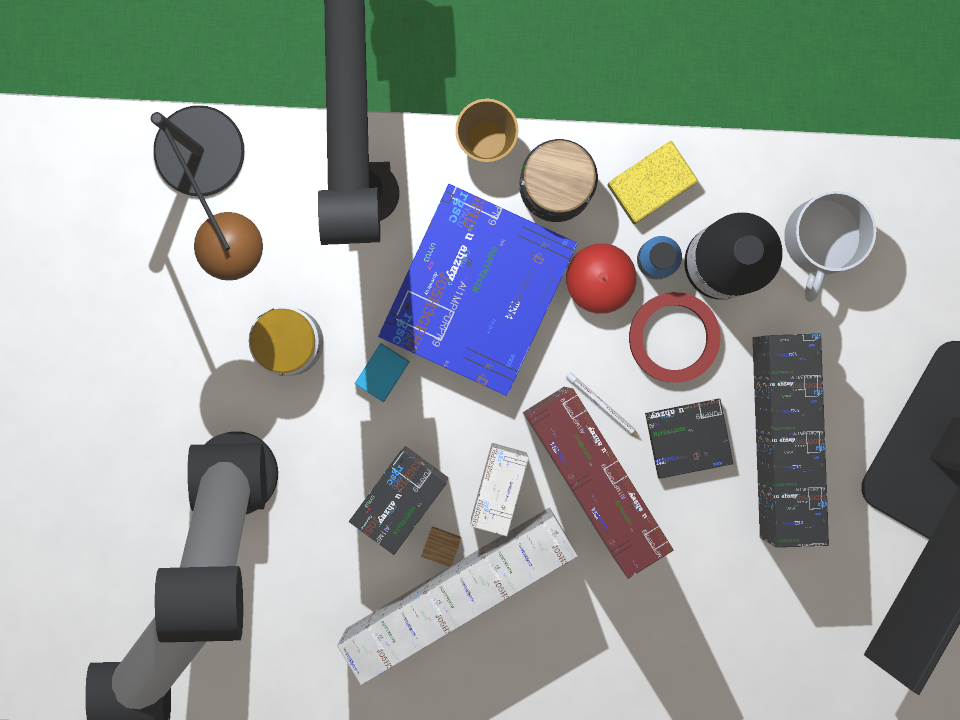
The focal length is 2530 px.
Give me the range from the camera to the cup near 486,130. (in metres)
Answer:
The estimated depth of the cup near 486,130 from the camera is 2.96 m.
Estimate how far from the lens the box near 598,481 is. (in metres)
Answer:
The box near 598,481 lies at roughly 2.65 m from the camera.
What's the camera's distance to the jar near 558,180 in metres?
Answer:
The image puts the jar near 558,180 at a depth of 2.82 m.
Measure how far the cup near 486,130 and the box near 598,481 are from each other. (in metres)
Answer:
A string stretched from the cup near 486,130 to the box near 598,481 would measure 0.52 m.
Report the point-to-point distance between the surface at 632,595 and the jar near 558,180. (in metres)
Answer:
Measured point to point, the surface at 632,595 and the jar near 558,180 are 0.50 m apart.
